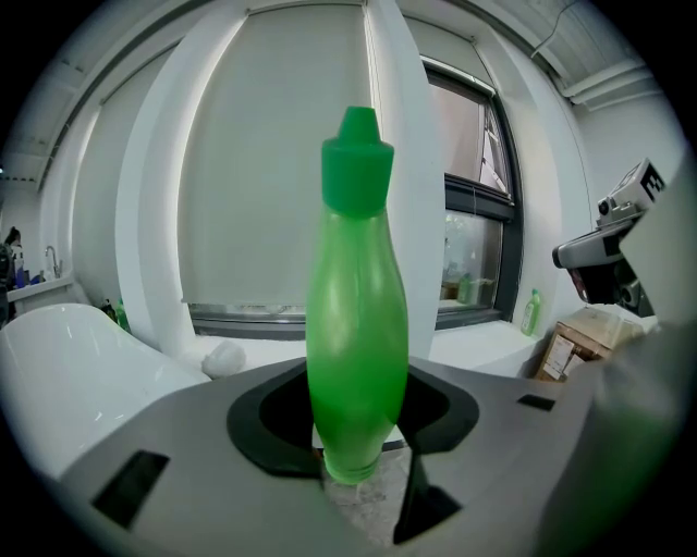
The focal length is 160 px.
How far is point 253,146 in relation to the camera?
0.418 metres

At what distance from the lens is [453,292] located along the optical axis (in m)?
1.168

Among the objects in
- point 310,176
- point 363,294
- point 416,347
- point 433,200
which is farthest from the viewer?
point 310,176

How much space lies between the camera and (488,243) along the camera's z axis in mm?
842

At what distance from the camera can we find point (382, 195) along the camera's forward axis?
0.060 metres

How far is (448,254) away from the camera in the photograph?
100.3 cm

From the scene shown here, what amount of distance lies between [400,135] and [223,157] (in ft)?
1.886

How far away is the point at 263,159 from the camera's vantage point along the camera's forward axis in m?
0.432

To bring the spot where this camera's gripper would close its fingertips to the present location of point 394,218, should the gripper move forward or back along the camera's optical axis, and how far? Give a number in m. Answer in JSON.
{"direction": "forward", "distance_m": 0.291}

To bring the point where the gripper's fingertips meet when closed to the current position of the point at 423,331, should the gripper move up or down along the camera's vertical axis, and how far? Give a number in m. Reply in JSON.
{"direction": "down", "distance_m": 0.084}

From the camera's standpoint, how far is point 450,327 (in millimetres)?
712

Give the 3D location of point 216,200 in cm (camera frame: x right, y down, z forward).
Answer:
(-45.3, -26.1, 43.8)

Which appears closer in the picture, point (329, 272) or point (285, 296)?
point (329, 272)

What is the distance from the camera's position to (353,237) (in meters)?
0.064

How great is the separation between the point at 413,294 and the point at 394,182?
0.286m

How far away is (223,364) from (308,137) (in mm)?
769

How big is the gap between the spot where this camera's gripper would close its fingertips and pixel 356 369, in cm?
5.8

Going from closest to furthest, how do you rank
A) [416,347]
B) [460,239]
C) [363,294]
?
1. [363,294]
2. [416,347]
3. [460,239]

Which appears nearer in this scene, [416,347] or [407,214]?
[407,214]

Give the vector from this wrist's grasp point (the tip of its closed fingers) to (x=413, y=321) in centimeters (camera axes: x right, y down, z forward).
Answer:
(14.7, 5.5, 26.4)

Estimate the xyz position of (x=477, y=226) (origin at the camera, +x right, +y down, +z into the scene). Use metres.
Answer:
(0.861, -0.338, 0.912)

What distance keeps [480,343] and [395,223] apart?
63.8 cm

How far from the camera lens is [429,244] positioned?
343 mm

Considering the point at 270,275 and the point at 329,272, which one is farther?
the point at 270,275

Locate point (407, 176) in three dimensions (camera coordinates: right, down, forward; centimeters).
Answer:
(13.0, -22.3, 31.9)

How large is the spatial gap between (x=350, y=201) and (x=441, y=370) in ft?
0.276
